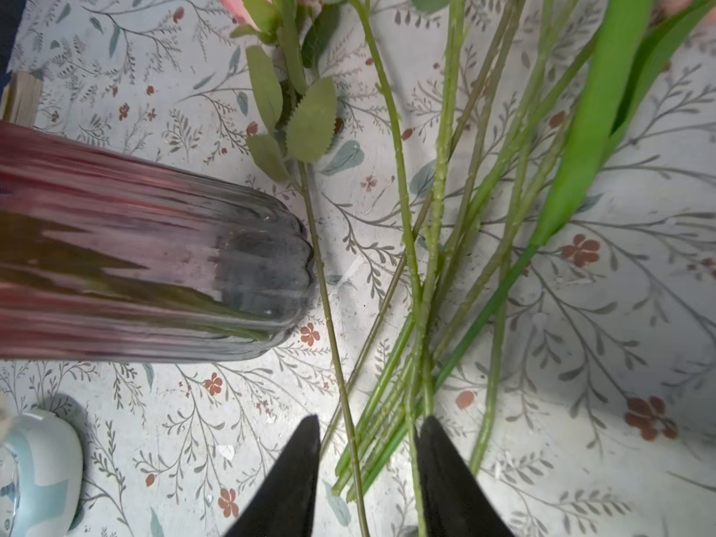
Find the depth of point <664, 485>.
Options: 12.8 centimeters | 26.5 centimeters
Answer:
12.8 centimeters
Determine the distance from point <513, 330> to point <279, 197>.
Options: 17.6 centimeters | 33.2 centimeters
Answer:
17.6 centimeters
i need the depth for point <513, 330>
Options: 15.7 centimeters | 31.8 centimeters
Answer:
15.7 centimeters
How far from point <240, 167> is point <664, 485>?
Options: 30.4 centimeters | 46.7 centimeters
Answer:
30.4 centimeters
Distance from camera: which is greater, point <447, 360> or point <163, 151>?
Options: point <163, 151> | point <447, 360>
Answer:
point <163, 151>
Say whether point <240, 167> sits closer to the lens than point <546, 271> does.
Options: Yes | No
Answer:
No
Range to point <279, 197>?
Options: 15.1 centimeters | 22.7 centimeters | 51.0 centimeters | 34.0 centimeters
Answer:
22.7 centimeters
